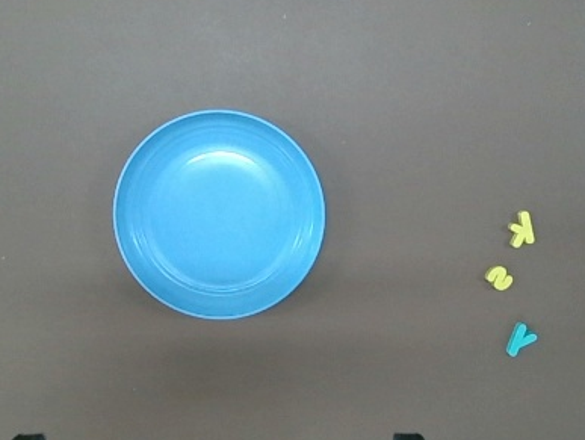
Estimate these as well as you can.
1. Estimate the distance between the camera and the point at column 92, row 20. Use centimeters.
54.0 centimetres
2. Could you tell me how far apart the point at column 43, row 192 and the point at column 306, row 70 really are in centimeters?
28.0 centimetres
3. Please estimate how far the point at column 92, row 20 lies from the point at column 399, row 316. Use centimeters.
41.3 centimetres
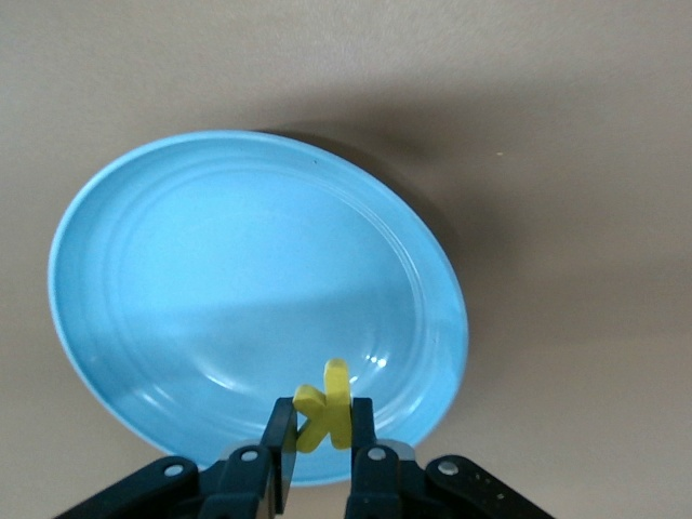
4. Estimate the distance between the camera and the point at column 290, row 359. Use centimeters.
22.1 centimetres
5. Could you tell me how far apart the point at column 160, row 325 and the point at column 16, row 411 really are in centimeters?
13.9 centimetres
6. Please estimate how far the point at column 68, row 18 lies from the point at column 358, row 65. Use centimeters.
11.9 centimetres
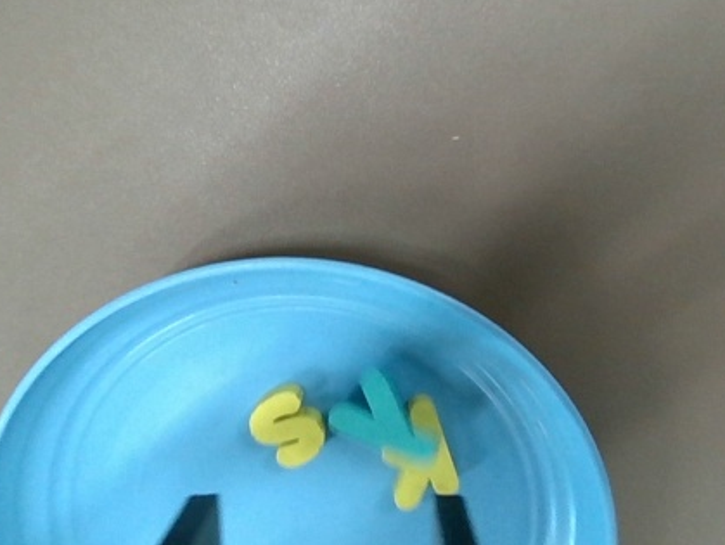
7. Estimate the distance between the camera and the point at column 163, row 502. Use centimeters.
22.3 centimetres
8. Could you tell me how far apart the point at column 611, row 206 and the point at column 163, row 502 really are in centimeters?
17.4 centimetres
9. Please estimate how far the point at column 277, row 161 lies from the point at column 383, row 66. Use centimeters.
4.2 centimetres
